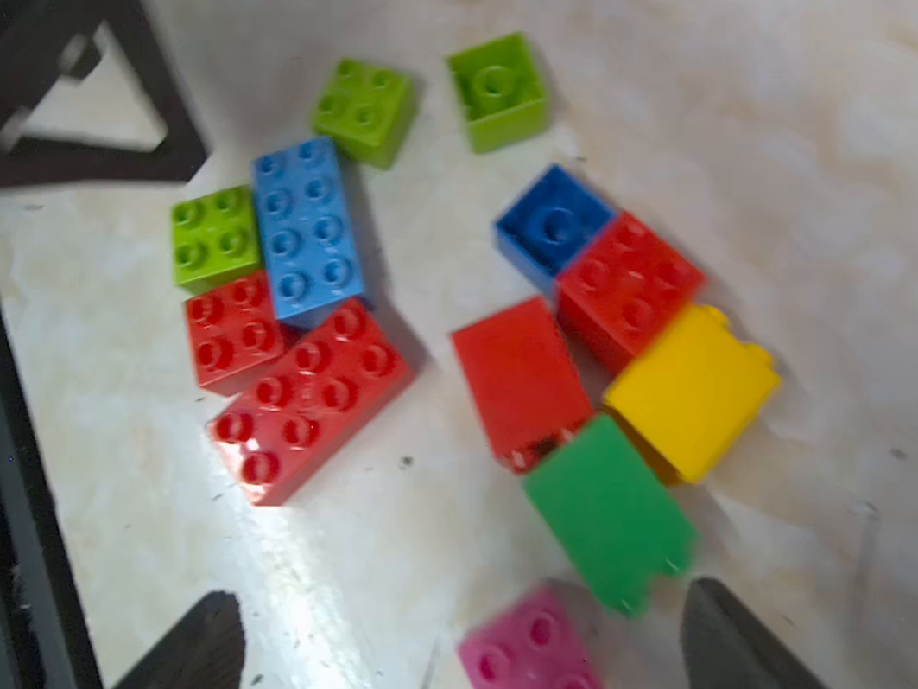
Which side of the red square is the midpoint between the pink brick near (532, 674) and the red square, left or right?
right

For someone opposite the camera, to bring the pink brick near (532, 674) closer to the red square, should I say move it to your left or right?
right

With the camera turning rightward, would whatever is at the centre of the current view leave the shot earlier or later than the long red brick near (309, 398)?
later

